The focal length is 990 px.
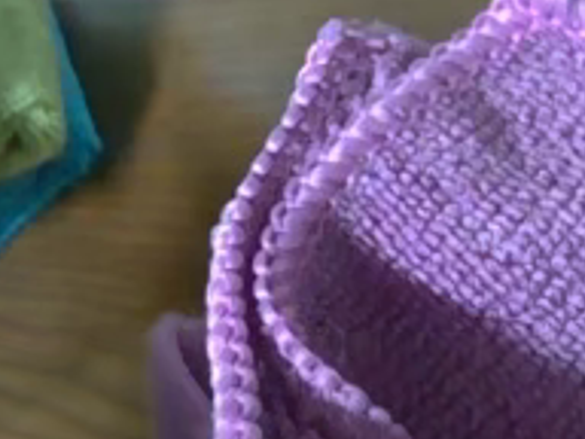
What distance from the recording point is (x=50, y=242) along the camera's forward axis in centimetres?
32.1

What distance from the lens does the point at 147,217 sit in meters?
0.293

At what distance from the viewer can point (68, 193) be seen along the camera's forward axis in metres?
0.327

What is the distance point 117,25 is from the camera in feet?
1.164

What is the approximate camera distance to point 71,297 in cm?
30.1

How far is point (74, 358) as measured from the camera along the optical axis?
287 millimetres

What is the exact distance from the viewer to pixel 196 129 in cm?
29.7
